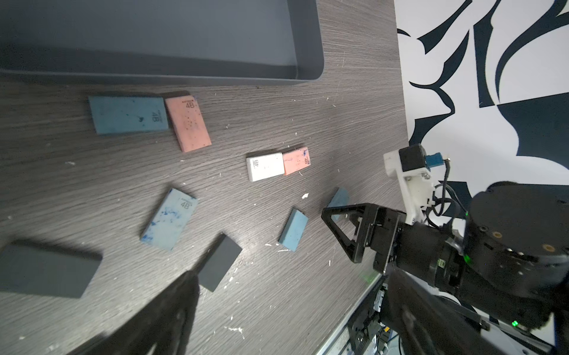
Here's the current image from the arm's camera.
<question>If columns are counted from the image's left edge, is the blue eraser @ (121, 115)'s column number minus the dark eraser @ (220, 260)'s positive or negative?
(A) negative (B) positive</question>
<answer>A</answer>
<question>To tap the dark eraser @ (220, 260) on the edge nearest to the gripper, which edge should the gripper aim for, right or left as seen by the camera?
(A) right (B) left</question>
<answer>A</answer>
